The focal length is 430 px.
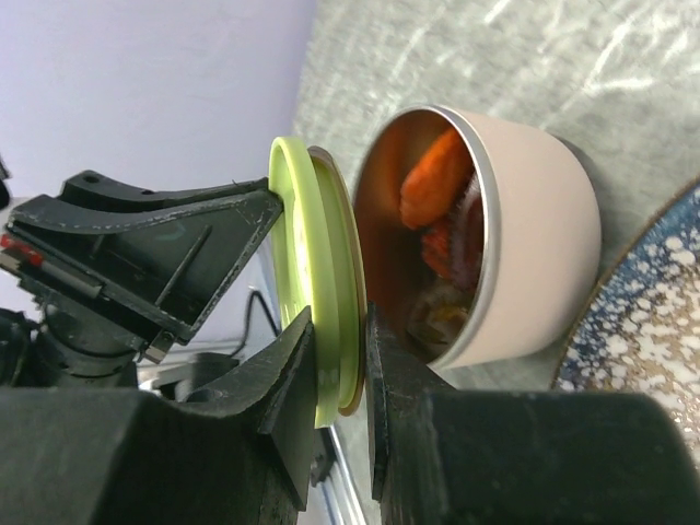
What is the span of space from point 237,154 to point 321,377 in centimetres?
52.7

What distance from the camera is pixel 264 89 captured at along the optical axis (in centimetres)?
55.0

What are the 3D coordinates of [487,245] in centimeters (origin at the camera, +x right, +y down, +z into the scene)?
(4.2, -0.5, 13.9)

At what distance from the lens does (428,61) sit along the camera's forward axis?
0.28 m

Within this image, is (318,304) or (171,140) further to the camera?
(171,140)

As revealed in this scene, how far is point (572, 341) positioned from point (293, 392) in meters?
0.12

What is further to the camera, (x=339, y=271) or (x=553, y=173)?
(x=553, y=173)

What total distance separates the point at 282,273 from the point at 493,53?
0.533ft

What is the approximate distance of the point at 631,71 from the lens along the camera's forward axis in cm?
16.2

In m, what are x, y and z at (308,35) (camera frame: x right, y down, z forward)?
(-0.060, -0.275, 0.523)

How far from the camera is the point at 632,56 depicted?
6.38 inches

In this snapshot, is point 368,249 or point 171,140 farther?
point 171,140

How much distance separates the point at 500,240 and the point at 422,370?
69 mm

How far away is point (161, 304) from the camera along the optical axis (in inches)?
8.44

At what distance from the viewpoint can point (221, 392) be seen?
75 millimetres

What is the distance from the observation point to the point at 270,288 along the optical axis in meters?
0.64

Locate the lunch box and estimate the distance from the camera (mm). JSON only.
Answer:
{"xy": [536, 230], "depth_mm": 148}

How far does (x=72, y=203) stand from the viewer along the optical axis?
224 millimetres
